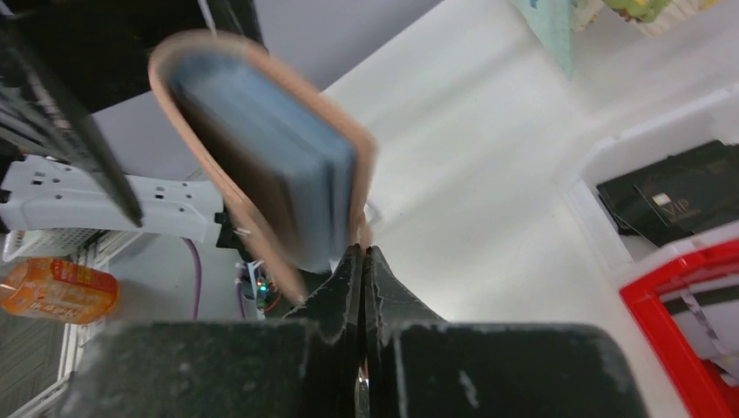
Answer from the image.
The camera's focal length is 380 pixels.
In camera coordinates, the point at (209, 185) has a depth of 45.0 centimetres.
In camera coordinates, the point at (327, 125) has a depth of 11.7 centimetres.
In camera coordinates, the point at (169, 316) has a depth of 62.7 centimetres.
In camera coordinates, the point at (701, 367) has a depth of 27.3 centimetres.
In camera coordinates, the point at (672, 91) has a depth of 40.8 centimetres.
In camera coordinates, the point at (694, 390) has a depth of 27.5 centimetres.
